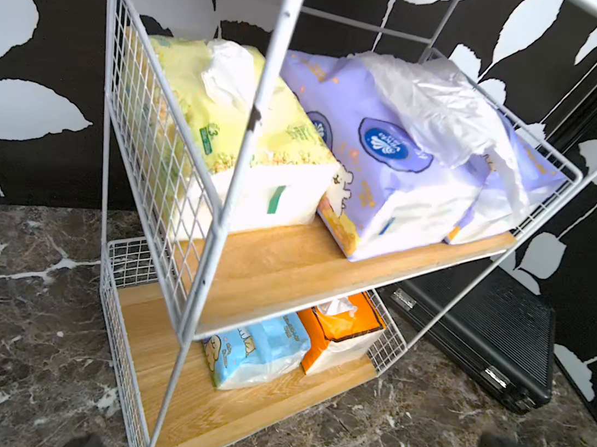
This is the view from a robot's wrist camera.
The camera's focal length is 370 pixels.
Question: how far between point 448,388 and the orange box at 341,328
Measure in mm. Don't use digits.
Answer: Two hundred twenty-five millimetres

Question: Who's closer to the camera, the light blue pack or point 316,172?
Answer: Point 316,172

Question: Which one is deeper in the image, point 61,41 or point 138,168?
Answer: Point 61,41

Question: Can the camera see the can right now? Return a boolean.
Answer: False

